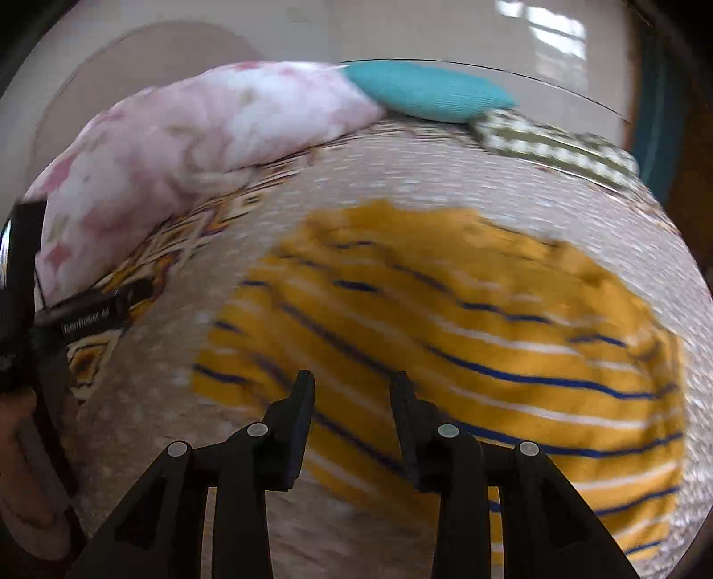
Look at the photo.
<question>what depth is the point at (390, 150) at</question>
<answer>Around 18.2 inches</answer>
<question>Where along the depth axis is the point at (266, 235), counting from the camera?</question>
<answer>Around 11.8 inches</answer>
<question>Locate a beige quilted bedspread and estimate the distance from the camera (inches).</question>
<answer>(424, 174), 14.8 inches</answer>
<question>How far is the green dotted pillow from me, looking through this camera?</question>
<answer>Around 14.7 inches</answer>
